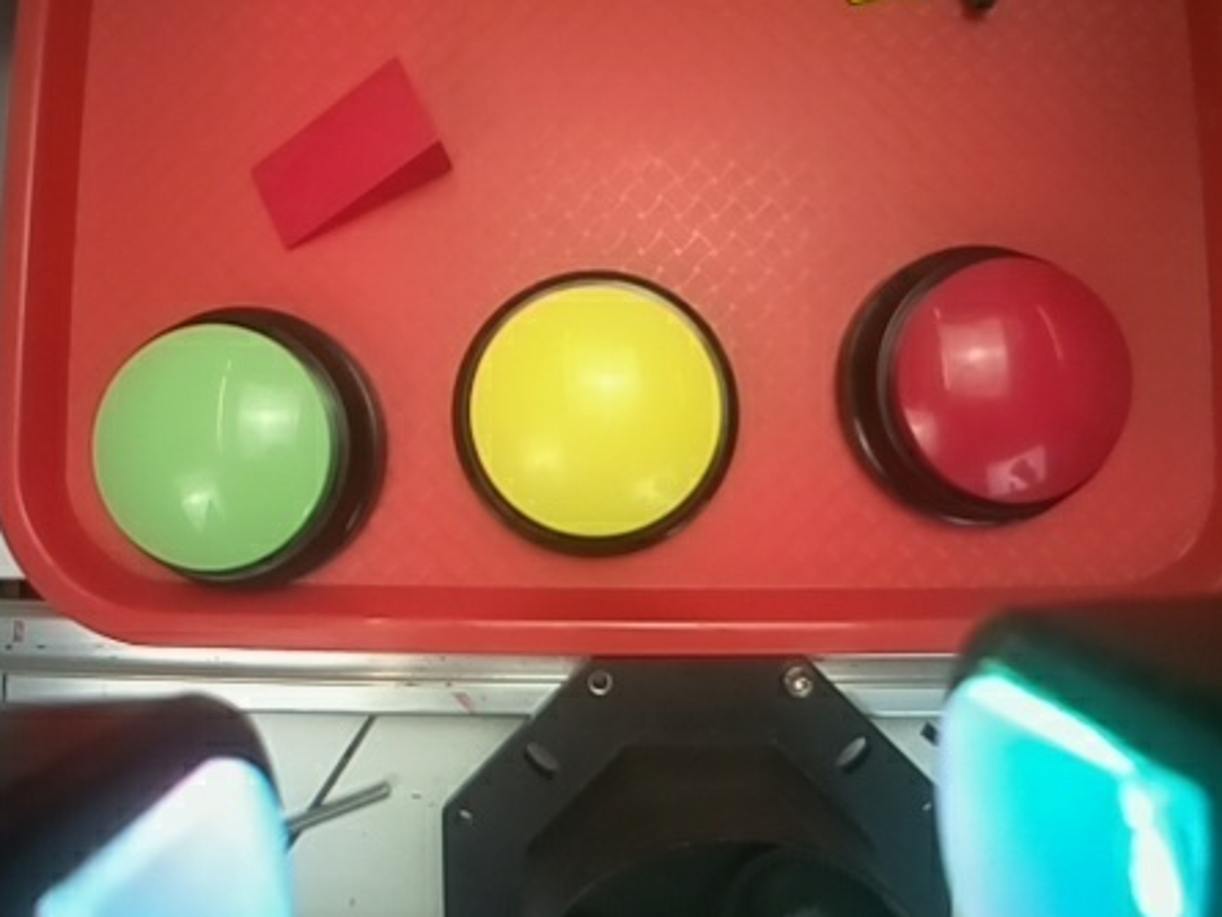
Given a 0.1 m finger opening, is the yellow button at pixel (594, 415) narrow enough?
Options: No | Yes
Yes

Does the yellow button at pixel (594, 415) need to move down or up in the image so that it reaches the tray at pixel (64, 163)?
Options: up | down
up

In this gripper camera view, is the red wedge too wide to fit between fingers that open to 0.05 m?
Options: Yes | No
No

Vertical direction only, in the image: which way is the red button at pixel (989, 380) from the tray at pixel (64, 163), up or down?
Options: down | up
down

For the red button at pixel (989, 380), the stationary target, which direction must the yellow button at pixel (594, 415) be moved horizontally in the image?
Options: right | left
right

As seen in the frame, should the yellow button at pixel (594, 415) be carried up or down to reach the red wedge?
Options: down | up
up

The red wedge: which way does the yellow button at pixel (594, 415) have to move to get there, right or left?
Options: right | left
left

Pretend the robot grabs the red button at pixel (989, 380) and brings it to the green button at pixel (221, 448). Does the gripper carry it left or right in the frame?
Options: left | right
left

